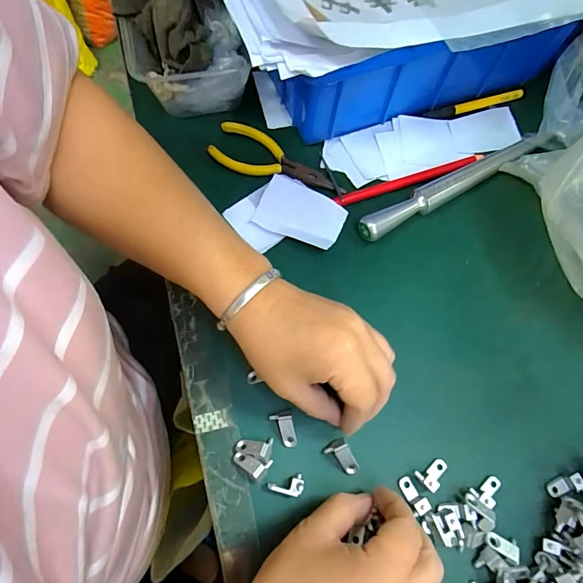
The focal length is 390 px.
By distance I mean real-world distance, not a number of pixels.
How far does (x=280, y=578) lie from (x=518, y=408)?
21.3 centimetres

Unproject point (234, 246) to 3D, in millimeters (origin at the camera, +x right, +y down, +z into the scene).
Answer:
(-37, -29, 254)

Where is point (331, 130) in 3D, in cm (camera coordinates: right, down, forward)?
(3.8, -15.1, 36.6)

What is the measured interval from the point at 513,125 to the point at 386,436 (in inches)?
13.39

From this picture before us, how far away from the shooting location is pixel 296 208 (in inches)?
13.44

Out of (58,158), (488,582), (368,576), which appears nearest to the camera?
(368,576)

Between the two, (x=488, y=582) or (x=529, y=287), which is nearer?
(x=488, y=582)

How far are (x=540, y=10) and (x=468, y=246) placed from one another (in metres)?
0.187

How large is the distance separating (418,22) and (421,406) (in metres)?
0.290

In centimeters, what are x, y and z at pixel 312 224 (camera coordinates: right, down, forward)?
(1.8, -5.7, 33.5)

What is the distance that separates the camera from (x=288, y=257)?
1.090 ft

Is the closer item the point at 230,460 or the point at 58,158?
the point at 58,158

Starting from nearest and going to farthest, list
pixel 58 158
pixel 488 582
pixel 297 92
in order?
pixel 58 158 → pixel 488 582 → pixel 297 92

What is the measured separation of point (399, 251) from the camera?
13.31 inches

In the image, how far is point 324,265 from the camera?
1.085 ft

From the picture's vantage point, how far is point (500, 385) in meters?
0.305

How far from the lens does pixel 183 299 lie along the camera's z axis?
12.31 inches

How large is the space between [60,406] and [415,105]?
1.241 feet

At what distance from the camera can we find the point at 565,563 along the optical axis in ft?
0.828

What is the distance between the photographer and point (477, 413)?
11.68 inches

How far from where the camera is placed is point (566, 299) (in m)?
0.331

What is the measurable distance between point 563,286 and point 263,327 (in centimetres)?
27.1

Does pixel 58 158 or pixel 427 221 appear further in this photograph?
pixel 427 221
